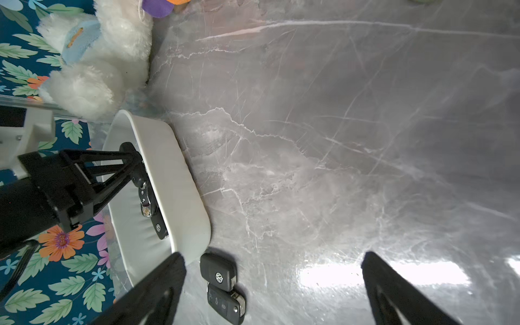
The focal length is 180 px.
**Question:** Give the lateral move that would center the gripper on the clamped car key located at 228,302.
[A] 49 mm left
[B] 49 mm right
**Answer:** [A]

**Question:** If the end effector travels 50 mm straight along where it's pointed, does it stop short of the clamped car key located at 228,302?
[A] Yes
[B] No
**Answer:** [A]

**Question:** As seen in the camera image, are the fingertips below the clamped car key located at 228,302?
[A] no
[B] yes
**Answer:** [A]

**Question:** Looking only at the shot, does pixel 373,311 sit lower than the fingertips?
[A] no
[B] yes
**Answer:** [B]

